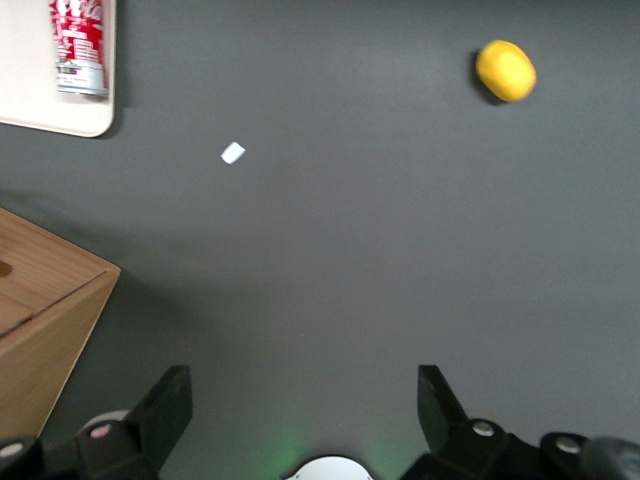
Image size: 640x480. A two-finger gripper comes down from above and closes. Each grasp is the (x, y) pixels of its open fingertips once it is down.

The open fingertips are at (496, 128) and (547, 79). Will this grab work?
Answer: No

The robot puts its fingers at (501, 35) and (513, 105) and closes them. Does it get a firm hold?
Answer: Yes

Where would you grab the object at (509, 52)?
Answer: [[488, 40], [513, 104]]

